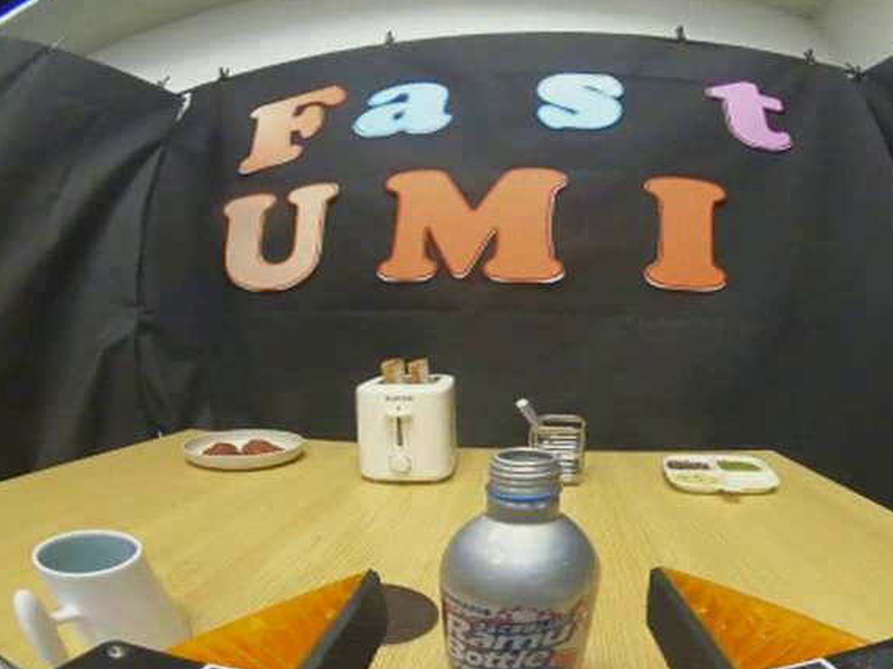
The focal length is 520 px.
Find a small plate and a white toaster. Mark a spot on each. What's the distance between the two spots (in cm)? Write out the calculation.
Small plate: pixel (243, 447), depth ≈ 73.1 cm
White toaster: pixel (406, 425), depth ≈ 61.9 cm
Difference in the image plane ≈ 28.9 cm
Depth difference = 73.1 - 61.9 = 11.2 cm
Distance = sqrt(difference in the image plane^2 + depth difference^2) = sqrt(28.9^2 + 11.2^2) = 31.0 cm
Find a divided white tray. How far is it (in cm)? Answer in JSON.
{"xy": [721, 474], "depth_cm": 60.6}
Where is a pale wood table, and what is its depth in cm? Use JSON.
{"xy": [819, 554], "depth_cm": 38.0}
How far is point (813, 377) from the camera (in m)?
0.817
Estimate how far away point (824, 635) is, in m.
0.088
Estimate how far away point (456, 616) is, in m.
0.186
